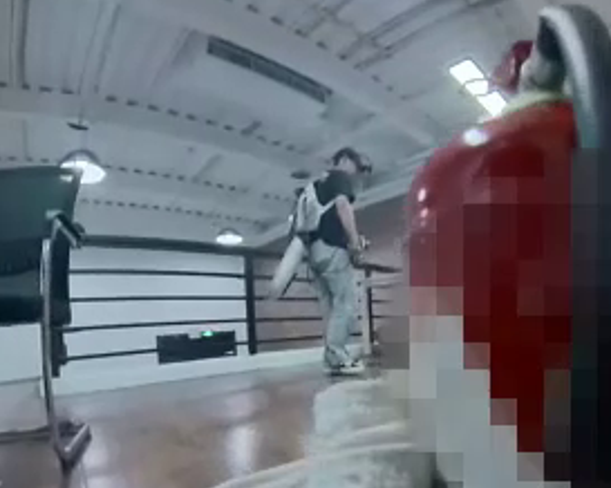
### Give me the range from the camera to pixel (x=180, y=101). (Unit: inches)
170.0 inches

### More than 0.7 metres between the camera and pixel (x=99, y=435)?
yes

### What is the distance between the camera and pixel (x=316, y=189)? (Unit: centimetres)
255.4 centimetres

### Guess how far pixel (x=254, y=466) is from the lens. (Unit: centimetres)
70.3 centimetres

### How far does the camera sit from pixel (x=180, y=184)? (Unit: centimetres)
665.4 centimetres

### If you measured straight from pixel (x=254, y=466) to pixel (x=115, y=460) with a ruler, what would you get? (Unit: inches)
16.9 inches

